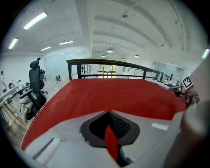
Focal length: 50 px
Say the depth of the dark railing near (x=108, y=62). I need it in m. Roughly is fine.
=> approx. 0.71 m
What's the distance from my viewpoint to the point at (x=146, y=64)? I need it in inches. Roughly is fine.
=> approx. 175 in
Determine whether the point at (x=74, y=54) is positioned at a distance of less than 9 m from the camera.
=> yes
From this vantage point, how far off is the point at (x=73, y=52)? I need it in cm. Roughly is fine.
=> approx. 392 cm
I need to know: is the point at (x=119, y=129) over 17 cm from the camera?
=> no
